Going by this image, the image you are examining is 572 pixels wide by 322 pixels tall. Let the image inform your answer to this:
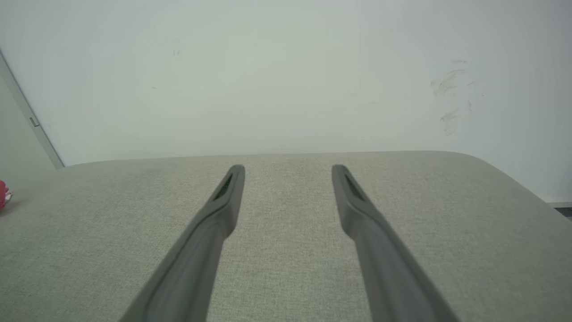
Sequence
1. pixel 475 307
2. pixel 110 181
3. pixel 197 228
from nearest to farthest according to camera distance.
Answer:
pixel 197 228 → pixel 475 307 → pixel 110 181

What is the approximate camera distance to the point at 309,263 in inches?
9.24

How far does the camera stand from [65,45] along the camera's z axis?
638 mm

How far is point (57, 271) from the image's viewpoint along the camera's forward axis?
250 mm

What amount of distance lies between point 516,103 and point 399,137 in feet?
1.04

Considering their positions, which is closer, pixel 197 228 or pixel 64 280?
pixel 197 228

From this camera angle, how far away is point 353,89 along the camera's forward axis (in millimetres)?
599

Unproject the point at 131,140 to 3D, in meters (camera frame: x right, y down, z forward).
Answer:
(-0.545, -0.065, 0.756)

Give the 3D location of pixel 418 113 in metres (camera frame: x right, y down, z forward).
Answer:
(0.377, -0.128, 0.606)

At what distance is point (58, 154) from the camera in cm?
83.5

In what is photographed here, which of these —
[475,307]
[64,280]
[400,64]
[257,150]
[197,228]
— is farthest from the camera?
[257,150]

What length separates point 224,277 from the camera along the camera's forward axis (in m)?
0.23

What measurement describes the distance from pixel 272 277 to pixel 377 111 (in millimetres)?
547

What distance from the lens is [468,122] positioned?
59.9cm

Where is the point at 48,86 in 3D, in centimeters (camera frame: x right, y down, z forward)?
(-82.4, -24.9, 70.6)

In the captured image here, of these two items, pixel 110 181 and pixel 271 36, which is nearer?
pixel 110 181

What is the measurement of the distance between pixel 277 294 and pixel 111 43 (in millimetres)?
809

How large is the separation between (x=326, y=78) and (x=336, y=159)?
26.4cm

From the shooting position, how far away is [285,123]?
0.66 meters

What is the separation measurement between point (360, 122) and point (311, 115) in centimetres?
14.5

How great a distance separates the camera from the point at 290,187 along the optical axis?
0.36 meters

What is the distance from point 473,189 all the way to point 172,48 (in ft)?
2.52

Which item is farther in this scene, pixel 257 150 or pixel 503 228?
pixel 257 150
